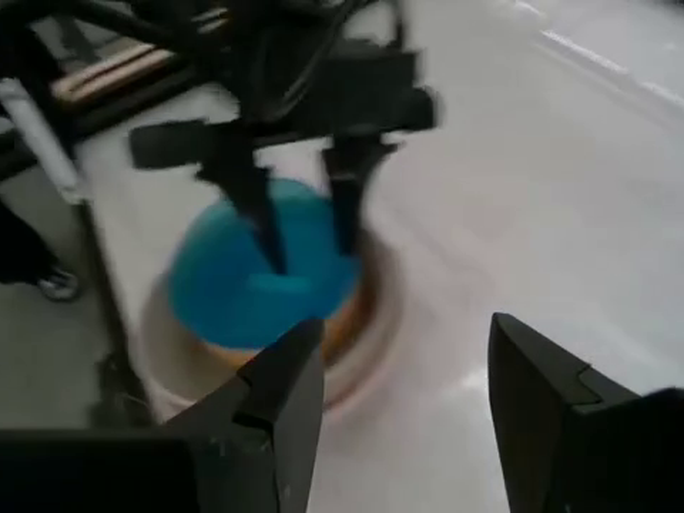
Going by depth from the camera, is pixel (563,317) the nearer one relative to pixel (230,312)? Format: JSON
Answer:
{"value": false}
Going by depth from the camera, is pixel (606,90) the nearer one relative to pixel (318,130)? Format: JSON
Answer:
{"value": false}
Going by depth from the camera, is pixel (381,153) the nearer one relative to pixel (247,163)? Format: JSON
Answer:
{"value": false}
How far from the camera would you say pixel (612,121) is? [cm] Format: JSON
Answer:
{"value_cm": 47.9}
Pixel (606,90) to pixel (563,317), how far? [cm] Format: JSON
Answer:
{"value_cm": 29.6}
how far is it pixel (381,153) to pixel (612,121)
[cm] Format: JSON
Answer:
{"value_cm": 32.1}
